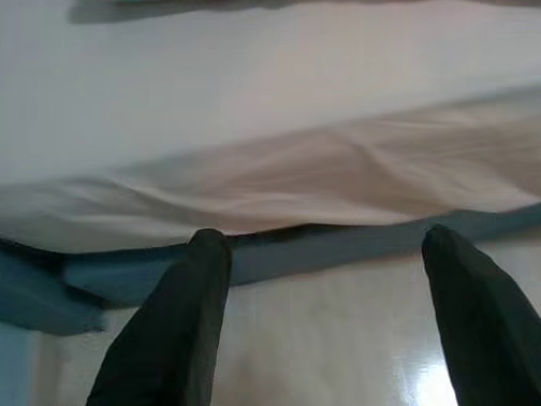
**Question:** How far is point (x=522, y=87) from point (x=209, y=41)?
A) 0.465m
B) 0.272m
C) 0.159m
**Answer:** B

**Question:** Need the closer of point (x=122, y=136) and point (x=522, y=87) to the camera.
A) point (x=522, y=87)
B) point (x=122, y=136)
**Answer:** A

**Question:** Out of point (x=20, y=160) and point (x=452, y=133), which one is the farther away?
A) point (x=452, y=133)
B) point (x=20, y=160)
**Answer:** B

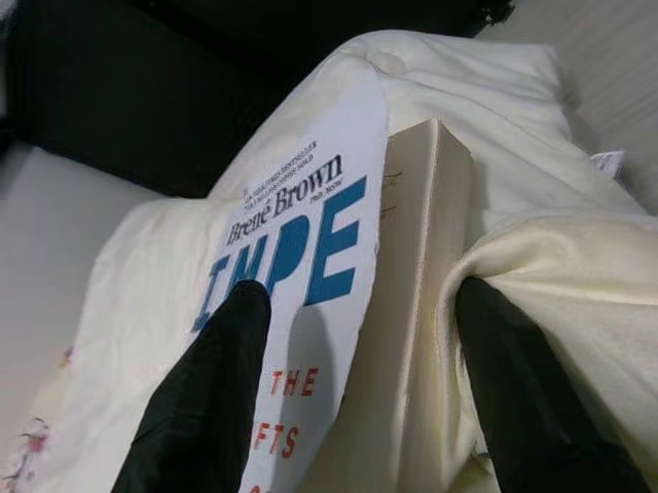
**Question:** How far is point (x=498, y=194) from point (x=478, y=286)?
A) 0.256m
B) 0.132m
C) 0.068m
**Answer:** C

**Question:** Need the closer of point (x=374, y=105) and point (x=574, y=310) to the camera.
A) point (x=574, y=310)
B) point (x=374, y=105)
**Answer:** A

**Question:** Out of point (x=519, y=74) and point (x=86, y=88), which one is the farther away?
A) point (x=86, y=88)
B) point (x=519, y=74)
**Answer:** A

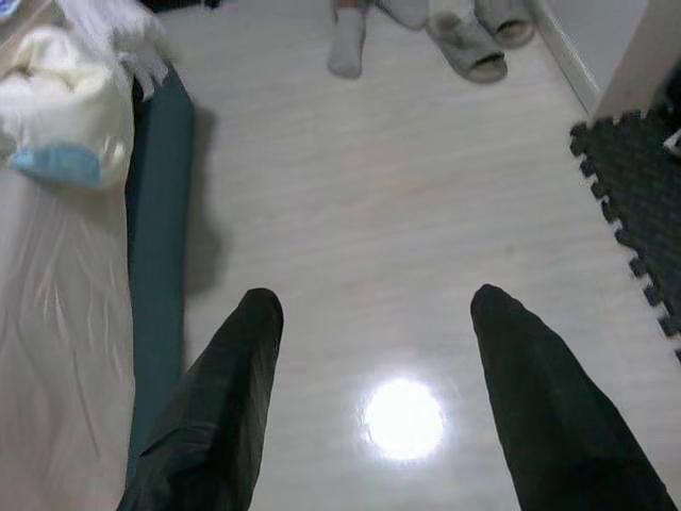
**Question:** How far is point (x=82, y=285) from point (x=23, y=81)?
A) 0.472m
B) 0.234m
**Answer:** B

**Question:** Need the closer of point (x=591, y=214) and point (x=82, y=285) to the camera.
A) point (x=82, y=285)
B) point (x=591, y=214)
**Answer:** A

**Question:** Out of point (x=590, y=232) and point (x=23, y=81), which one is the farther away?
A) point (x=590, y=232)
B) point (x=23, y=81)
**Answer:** A

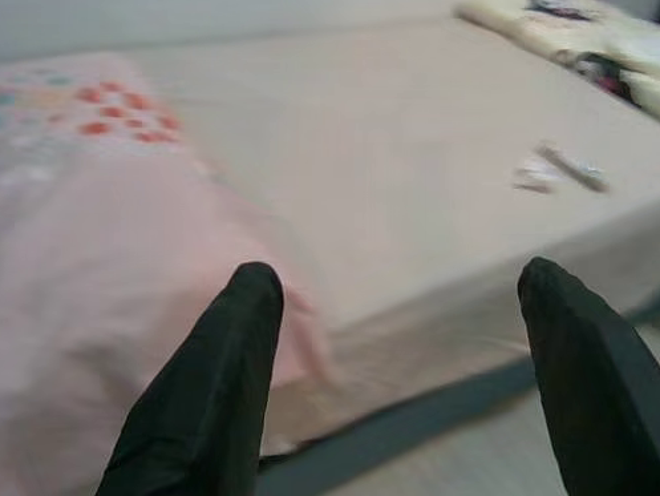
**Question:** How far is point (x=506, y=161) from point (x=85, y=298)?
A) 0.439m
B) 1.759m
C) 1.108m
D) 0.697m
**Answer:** D

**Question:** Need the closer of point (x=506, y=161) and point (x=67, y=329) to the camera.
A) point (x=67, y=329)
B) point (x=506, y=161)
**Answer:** A

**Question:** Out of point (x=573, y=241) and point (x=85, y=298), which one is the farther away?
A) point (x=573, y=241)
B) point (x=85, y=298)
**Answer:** A

